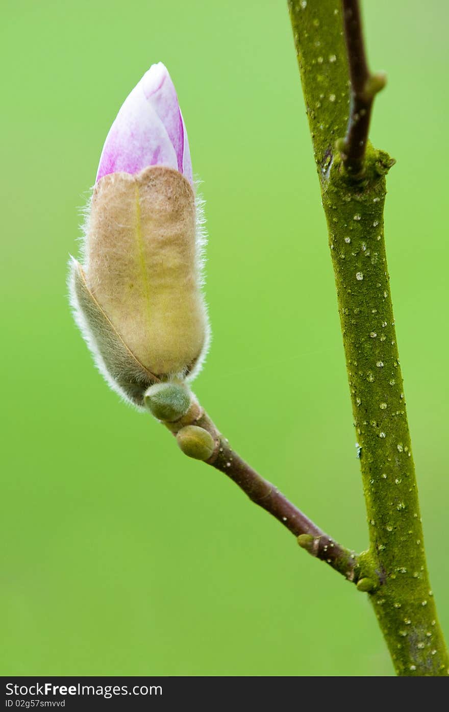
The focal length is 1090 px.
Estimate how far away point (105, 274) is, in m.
0.142
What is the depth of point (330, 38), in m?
0.126
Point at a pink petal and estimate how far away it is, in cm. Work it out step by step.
Position in the image: (147, 129)
Opposite edges: (131, 172), (167, 71)
Size in the image = √((167 − 131)² + (172 − 71)²) = 107 px
Physical size ≈ 1.4 cm
Depth = focal length × physical size / size in the image = 1090 × 1.4 / 107 = 14.3 cm
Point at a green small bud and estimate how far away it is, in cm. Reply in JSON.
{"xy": [167, 401], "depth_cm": 14.5}
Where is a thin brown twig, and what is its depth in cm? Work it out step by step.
Position in the image: (270, 497)
Opposite edges: (183, 416), (358, 579)
Size in the image = √((358 − 183)² + (579 − 416)²) = 239 px
Physical size ≈ 3.2 cm
Depth = focal length × physical size / size in the image = 1090 × 3.2 / 239 = 14.6 cm
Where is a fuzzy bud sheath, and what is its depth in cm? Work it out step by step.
Position in the image: (143, 249)
Opposite edges: (140, 406), (151, 67)
Size in the image = √((151 − 140)² + (406 − 67)²) = 339 px
Physical size ≈ 4.4 cm
Depth = focal length × physical size / size in the image = 1090 × 4.4 / 339 = 14.1 cm
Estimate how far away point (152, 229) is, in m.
0.140
